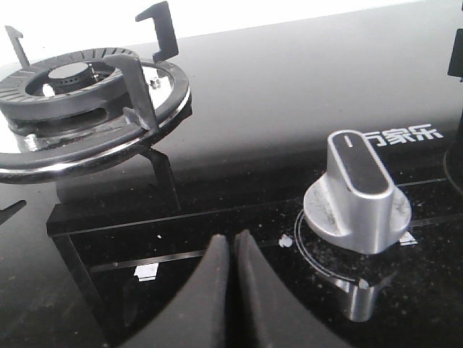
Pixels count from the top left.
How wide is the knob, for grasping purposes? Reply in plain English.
I'd put it at 0.04m.
